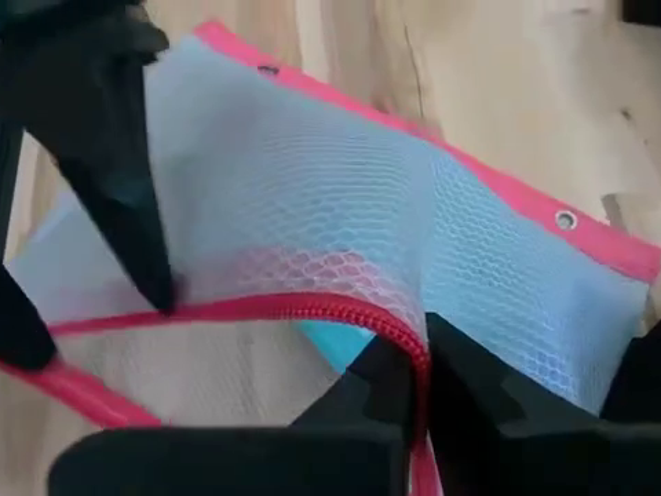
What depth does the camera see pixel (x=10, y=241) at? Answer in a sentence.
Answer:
I'd say 27.8 cm.
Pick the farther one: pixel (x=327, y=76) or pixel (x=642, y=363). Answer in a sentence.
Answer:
The farther one is pixel (x=327, y=76).
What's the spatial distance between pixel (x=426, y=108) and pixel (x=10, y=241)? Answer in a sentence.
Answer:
That's roughly 27.2 cm.
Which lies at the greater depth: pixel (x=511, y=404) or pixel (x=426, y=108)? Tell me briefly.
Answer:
pixel (x=426, y=108)
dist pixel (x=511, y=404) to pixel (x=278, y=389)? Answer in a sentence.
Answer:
That's roughly 19.5 cm.
